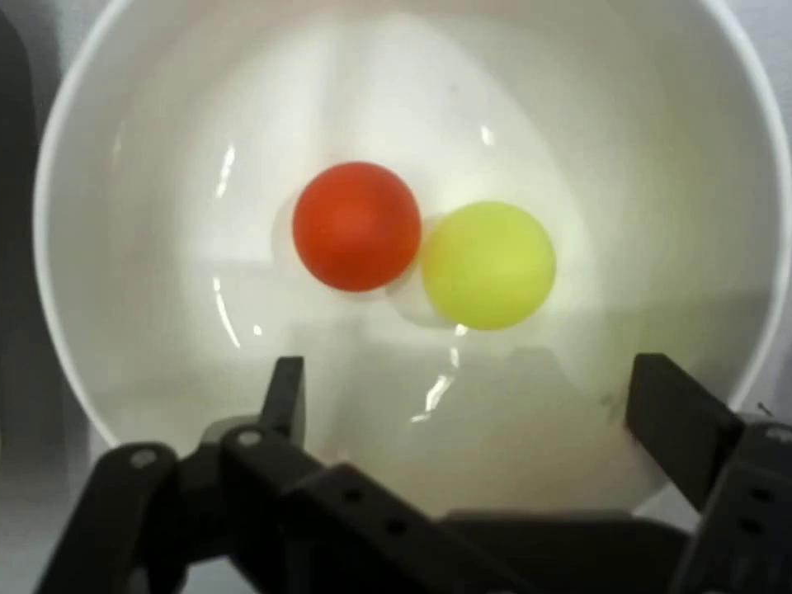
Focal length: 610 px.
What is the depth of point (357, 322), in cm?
21.4
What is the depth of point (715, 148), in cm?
15.0
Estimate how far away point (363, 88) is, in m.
0.192
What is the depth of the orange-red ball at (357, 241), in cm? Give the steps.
Physical size ≈ 3.9 cm
Opposite edges: (357, 162), (357, 291)
Apparent size = 291 - 162 = 129 px
Depth = focal length · physical size / apparent size = 610 · 3.9 / 129 = 18.4 cm
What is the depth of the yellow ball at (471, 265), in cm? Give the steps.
Physical size ≈ 4.1 cm
Opposite edges: (421, 265), (555, 265)
Apparent size = 555 - 421 = 134 px
Depth = focal length · physical size / apparent size = 610 · 4.1 / 134 = 18.7 cm
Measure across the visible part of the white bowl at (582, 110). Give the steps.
Physical size ≈ 17.7 cm
Opposite edges: (36, 256), (789, 256)
Apparent size = 789 - 36 = 753 px
